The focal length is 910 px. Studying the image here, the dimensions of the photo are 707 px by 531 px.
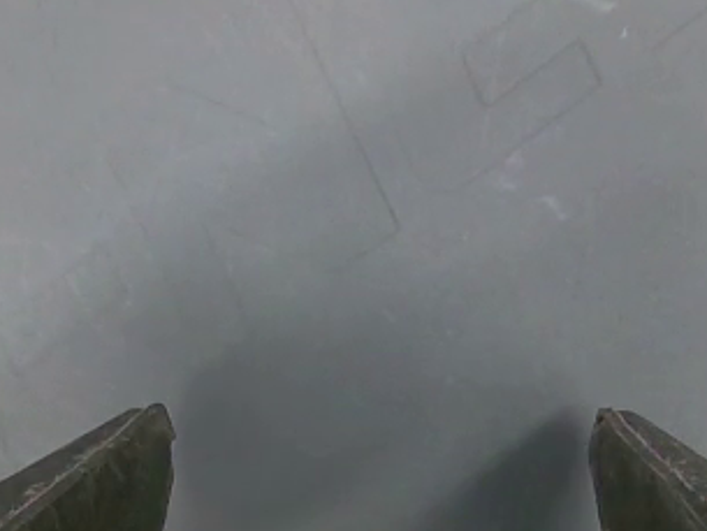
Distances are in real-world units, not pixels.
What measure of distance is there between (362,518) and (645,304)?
63 millimetres

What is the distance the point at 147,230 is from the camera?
0.540 feet

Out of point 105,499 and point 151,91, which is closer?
point 105,499

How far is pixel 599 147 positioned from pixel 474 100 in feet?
0.076

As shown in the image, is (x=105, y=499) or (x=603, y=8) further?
(x=603, y=8)

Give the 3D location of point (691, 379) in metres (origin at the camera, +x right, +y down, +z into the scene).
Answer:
(0.060, 0.020, 0.155)

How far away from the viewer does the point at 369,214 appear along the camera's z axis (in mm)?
161

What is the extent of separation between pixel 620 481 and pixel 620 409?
2.7 cm

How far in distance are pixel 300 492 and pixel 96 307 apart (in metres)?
0.049

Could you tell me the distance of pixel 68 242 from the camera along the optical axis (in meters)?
0.166

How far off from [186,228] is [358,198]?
0.031m

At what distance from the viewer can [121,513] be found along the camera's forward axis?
12.7cm

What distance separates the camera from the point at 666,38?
0.513ft

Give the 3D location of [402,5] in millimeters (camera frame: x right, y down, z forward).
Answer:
(9, -45, 161)

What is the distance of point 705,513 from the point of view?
3.71 inches

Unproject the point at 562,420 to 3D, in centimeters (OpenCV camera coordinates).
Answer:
(3.7, 2.8, 15.7)

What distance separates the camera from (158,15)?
165mm

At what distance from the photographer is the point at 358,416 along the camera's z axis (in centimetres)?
16.1

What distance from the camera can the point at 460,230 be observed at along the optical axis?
159 millimetres

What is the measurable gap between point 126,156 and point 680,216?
0.322ft
